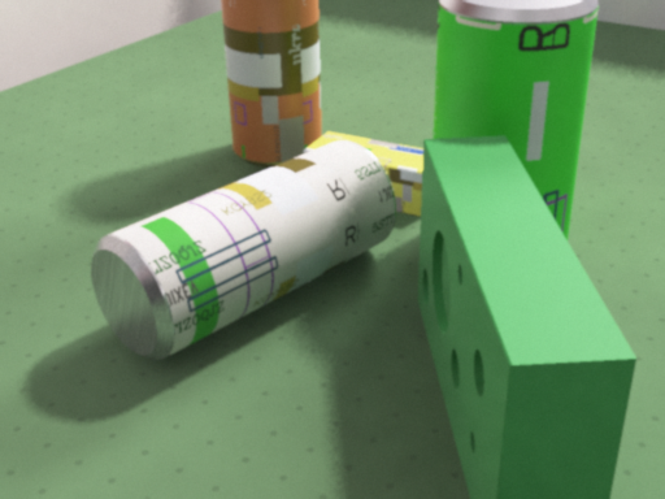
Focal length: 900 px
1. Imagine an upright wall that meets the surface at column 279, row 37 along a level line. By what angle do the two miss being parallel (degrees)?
0 degrees
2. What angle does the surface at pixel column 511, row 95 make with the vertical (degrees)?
0 degrees
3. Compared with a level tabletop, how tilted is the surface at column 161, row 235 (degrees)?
14 degrees
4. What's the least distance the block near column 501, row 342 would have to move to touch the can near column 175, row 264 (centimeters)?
3.0 cm
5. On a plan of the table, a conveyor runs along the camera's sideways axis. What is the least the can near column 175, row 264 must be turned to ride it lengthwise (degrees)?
45 degrees
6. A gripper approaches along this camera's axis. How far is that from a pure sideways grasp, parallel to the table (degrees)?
30 degrees
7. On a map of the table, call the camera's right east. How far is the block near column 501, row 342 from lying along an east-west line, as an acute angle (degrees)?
86 degrees
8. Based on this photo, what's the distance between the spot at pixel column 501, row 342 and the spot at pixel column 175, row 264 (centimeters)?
14.4 cm
